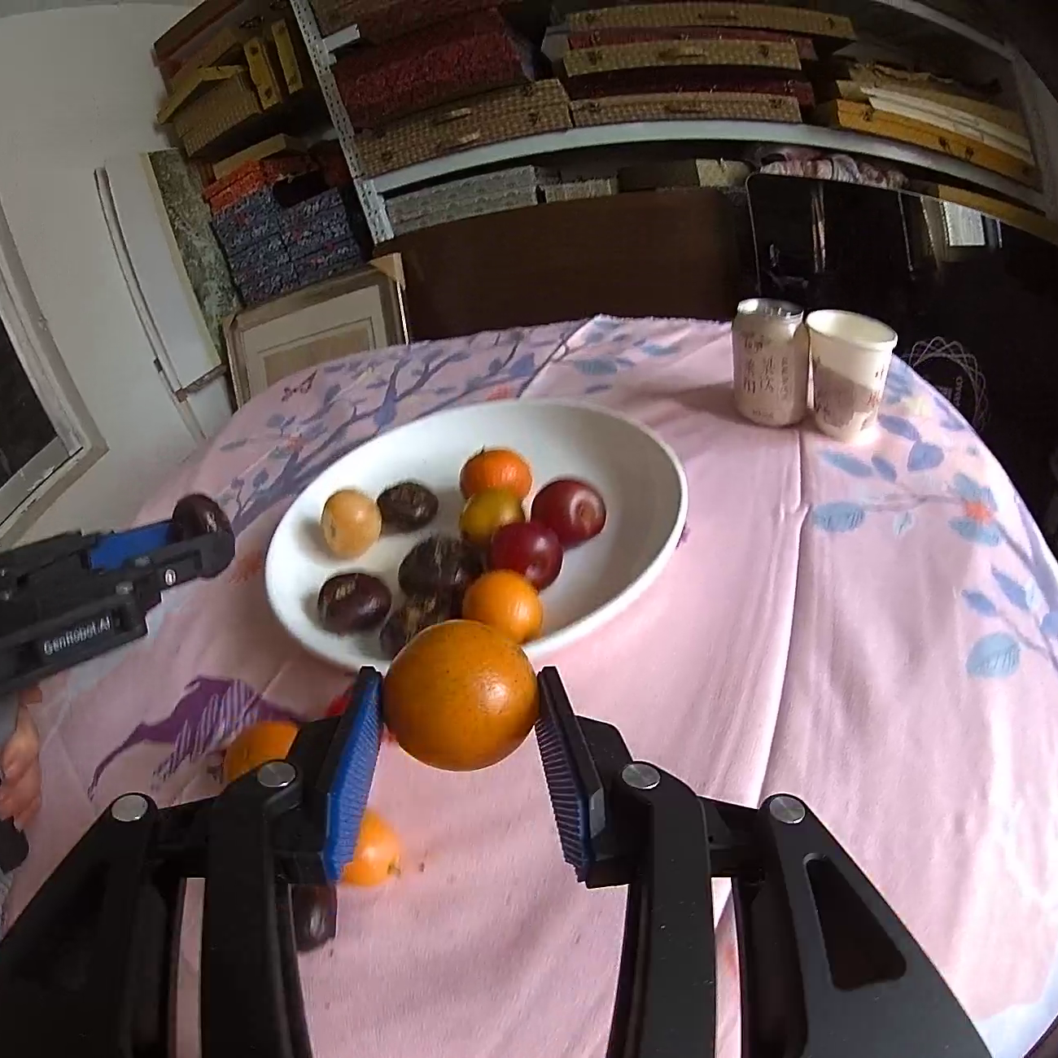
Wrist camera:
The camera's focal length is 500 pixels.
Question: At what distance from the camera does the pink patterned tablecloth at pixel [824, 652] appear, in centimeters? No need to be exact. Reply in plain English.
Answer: The pink patterned tablecloth at pixel [824, 652] sits 19 centimeters from the camera.

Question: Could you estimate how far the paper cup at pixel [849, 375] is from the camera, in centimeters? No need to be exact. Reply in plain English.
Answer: Looking through the camera, the paper cup at pixel [849, 375] is about 25 centimeters away.

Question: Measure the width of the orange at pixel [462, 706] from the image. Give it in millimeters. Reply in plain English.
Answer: Width-wise, the orange at pixel [462, 706] comes in at 34 millimeters.

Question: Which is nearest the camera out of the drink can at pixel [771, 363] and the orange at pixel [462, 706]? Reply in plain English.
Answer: Of the drink can at pixel [771, 363] and the orange at pixel [462, 706], the camera is closer to the orange.

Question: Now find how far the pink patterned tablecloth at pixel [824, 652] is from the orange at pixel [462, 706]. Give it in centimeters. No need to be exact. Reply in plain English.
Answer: Between the orange at pixel [462, 706] and the pink patterned tablecloth at pixel [824, 652], the distance is 19 centimeters.

